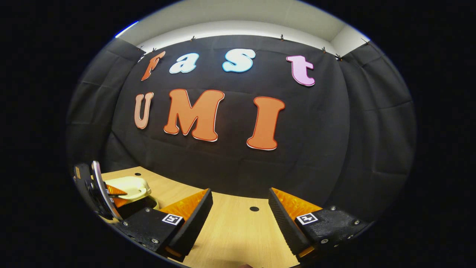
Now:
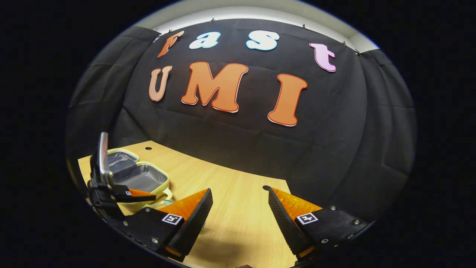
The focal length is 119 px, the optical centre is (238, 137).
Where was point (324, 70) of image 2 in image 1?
[302, 86]
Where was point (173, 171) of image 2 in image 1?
[162, 196]
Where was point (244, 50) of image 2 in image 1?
[221, 74]
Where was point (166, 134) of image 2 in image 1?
[153, 161]
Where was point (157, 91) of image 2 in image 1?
[141, 118]
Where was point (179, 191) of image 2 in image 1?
hidden
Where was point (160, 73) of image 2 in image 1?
[143, 99]
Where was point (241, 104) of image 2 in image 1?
[220, 133]
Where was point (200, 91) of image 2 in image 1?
[181, 120]
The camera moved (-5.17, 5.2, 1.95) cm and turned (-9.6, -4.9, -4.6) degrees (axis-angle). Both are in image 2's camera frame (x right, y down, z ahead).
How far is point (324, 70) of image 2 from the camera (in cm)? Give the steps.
Same point in image 1: (302, 86)
Lens distortion: too large to triangulate
Depth by eye ≈ 43.1 cm
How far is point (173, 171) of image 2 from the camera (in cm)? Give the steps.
Same point in image 1: (162, 196)
Lens distortion: too large to triangulate
Depth by eye ≈ 54.1 cm
